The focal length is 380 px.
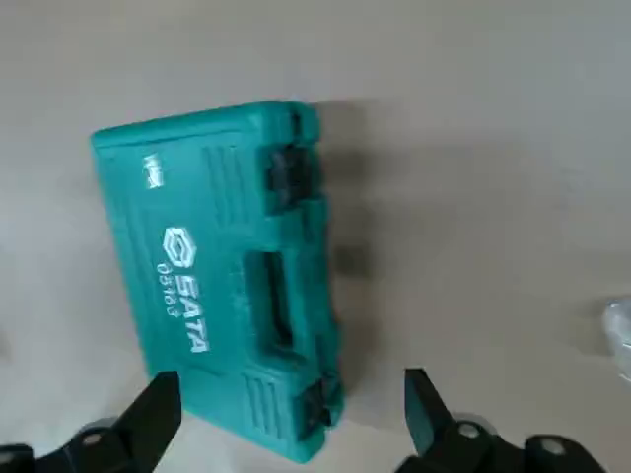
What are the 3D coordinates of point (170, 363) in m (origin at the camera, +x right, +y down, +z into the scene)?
(-0.176, 0.150, 0.455)

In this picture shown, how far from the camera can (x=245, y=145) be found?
1.000ft

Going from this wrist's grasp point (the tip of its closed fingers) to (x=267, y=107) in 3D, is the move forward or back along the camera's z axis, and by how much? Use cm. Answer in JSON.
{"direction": "forward", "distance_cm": 14.5}

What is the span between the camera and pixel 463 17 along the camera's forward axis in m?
0.293

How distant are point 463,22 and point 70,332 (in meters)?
0.809

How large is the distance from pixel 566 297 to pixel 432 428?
0.273m

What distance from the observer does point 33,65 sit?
21.63 inches

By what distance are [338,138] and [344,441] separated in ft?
1.214

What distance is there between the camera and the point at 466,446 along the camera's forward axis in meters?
0.090

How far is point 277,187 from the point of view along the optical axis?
1.045 feet

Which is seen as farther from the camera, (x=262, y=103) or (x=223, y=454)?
(x=223, y=454)

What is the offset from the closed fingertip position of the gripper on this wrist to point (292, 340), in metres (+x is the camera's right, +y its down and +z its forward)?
(-0.015, 0.045, 0.216)

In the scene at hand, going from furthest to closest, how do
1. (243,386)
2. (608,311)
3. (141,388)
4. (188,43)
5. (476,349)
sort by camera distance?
(141,388) → (188,43) → (243,386) → (476,349) → (608,311)

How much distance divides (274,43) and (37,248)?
0.608 metres

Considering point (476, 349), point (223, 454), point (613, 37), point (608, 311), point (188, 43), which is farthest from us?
point (223, 454)

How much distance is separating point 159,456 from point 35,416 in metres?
1.090

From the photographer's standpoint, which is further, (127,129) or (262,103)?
(127,129)

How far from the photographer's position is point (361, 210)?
1.243 ft

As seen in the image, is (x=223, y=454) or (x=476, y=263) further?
(x=223, y=454)

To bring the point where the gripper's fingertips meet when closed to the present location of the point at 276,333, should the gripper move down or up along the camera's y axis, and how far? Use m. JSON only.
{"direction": "down", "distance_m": 0.039}

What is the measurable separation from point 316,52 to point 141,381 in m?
0.606

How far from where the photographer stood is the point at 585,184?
0.289m

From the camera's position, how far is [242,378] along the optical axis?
386 mm

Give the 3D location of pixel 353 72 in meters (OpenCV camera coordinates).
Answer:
(0.033, -0.150, 0.344)

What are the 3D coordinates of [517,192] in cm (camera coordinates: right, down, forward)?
(16.4, -3.7, 31.1)

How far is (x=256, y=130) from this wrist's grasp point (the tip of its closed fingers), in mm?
204

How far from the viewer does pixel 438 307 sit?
0.371 m
